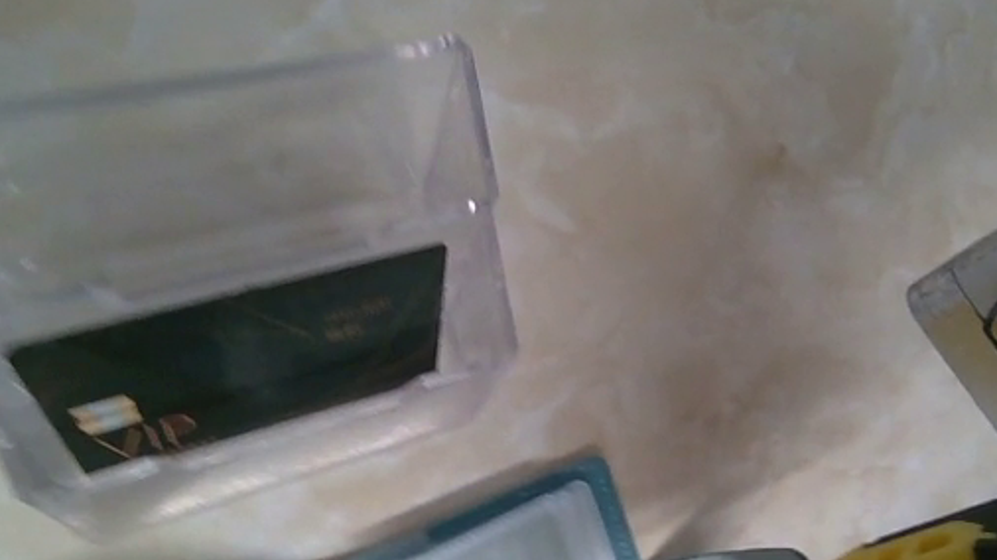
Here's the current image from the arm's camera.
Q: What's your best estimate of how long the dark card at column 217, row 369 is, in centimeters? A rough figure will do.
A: approx. 8 cm
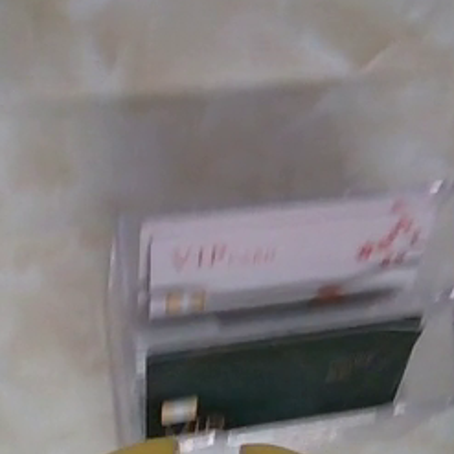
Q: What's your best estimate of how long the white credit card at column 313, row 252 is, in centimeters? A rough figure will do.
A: approx. 9 cm
